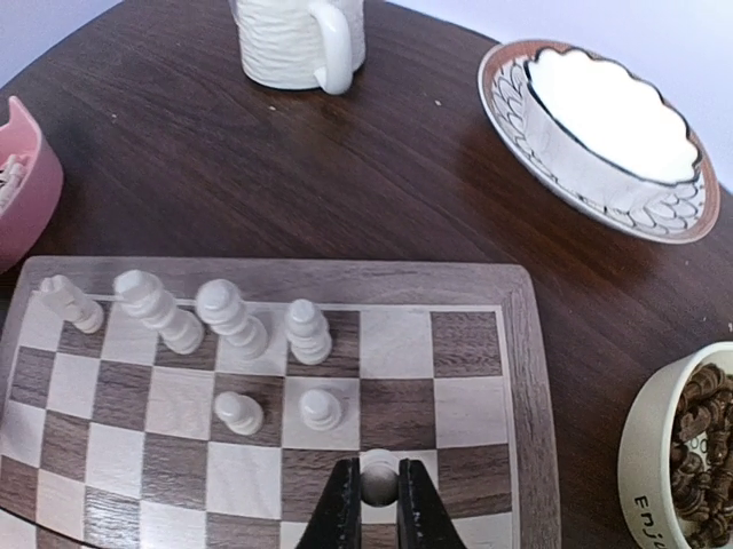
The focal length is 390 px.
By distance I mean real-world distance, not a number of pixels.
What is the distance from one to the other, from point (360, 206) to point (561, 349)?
0.14 m

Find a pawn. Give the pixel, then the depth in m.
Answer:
(379, 471), 0.089 m

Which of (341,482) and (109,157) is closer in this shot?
(341,482)

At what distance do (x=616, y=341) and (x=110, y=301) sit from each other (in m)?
0.27

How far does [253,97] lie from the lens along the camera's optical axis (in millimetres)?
267

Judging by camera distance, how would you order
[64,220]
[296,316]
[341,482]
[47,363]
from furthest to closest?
1. [64,220]
2. [47,363]
3. [296,316]
4. [341,482]

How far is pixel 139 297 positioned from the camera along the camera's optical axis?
0.11 metres

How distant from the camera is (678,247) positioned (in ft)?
0.74

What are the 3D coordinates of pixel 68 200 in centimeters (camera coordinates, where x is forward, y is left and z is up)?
(21.9, 22.0, 5.1)

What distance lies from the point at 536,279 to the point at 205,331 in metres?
0.17

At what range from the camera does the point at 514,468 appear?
138 mm

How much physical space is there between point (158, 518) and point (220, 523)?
28 mm

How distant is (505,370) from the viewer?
158mm

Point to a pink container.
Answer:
(17, 183)

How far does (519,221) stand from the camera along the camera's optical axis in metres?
0.23

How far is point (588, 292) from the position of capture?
8.11 inches

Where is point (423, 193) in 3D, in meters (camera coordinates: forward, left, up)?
(0.230, -0.031, 0.047)

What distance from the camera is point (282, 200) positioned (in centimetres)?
22.3

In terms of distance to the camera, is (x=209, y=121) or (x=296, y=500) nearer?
(x=296, y=500)
